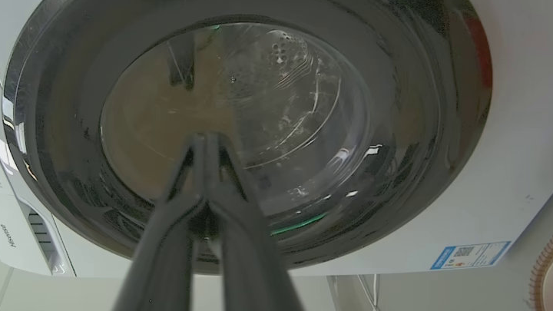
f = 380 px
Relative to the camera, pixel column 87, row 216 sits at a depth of 444 mm.
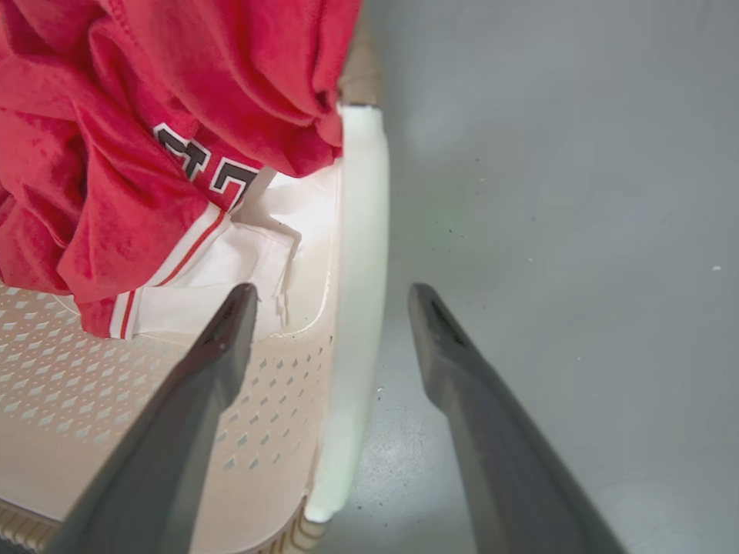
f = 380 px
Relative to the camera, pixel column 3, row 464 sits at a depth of 172 mm.
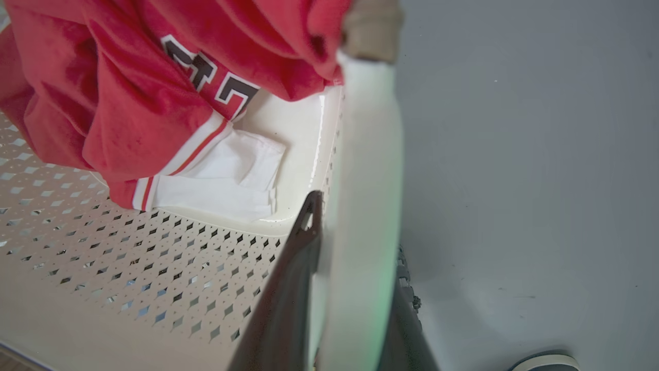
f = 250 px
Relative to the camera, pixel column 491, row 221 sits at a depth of 458 mm.
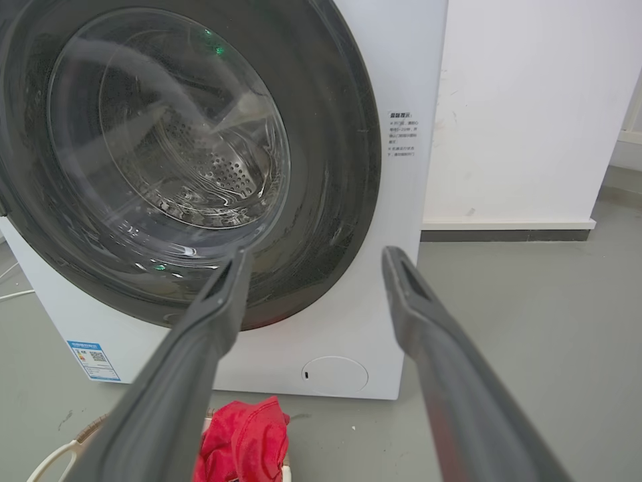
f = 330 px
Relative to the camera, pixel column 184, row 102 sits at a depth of 397 mm.
